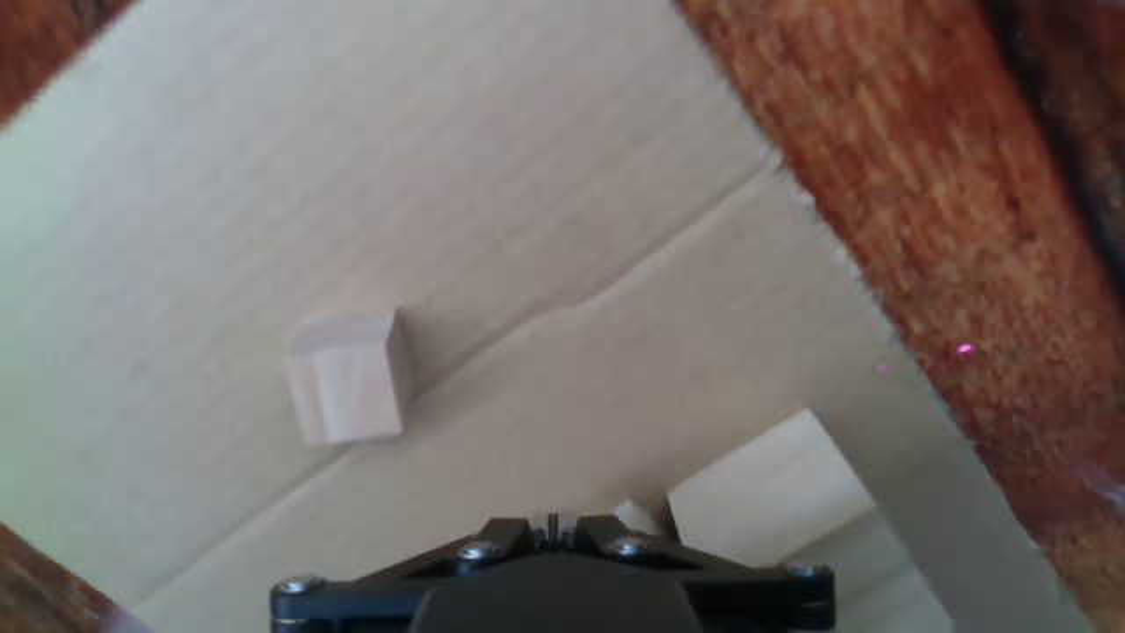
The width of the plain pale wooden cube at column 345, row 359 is 0.036 m.
